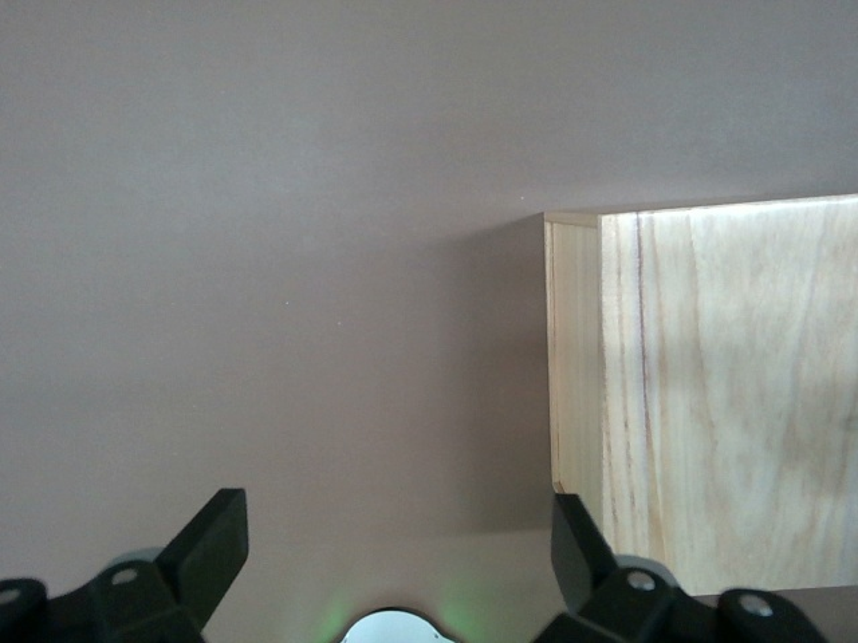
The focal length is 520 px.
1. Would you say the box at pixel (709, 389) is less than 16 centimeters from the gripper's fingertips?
no
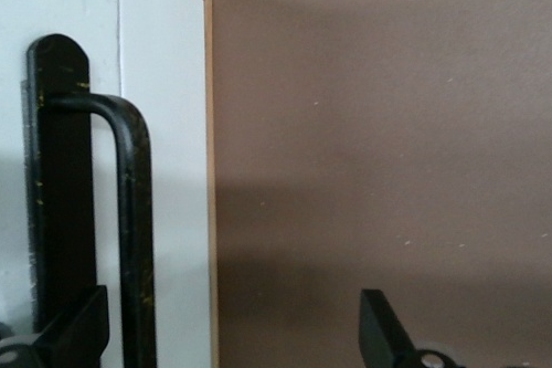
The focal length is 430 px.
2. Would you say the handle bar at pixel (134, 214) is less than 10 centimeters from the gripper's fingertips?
yes
